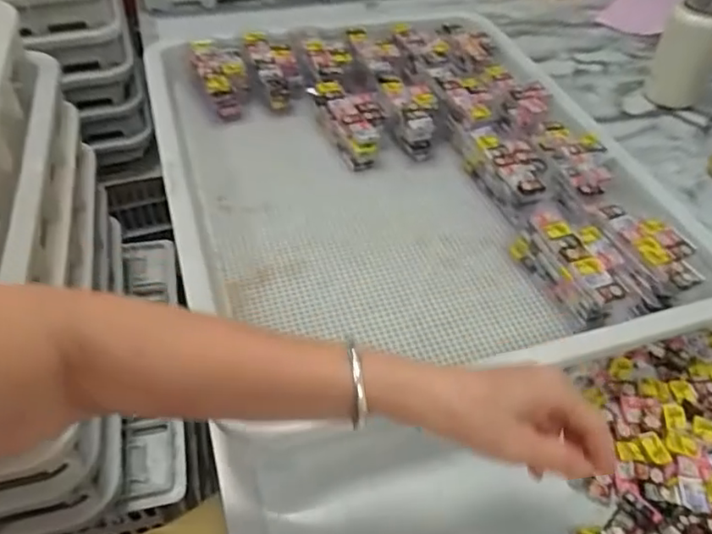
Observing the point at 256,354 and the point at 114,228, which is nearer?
the point at 256,354

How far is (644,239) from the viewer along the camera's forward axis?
565 mm

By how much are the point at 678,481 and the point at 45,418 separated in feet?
1.430

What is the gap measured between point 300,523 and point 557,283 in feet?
1.010

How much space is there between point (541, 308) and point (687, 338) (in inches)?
5.41

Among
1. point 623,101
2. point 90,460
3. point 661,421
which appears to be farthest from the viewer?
point 623,101

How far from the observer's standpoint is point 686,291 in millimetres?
525

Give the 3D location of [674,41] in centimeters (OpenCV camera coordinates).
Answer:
(45.6, -32.0, 87.6)

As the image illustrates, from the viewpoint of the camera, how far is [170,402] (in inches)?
13.96

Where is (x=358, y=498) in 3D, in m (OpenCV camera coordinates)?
(0.002, 0.175, 0.453)

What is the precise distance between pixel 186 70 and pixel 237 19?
0.307 m

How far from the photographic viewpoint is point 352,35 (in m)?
0.841

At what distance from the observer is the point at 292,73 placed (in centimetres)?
76.8

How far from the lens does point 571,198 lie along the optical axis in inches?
25.08

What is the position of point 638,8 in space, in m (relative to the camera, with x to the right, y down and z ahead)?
(0.486, -0.440, 1.057)

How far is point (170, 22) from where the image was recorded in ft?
3.466

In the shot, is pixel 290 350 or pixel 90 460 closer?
pixel 290 350

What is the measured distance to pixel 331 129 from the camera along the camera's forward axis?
0.741 metres

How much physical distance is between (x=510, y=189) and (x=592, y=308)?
16.6cm

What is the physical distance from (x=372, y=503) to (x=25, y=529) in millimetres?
378

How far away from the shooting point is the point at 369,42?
0.838 meters

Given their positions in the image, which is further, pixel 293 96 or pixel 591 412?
pixel 293 96

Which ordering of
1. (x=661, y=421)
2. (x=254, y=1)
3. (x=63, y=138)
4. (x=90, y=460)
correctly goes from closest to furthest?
(x=661, y=421) < (x=90, y=460) < (x=63, y=138) < (x=254, y=1)
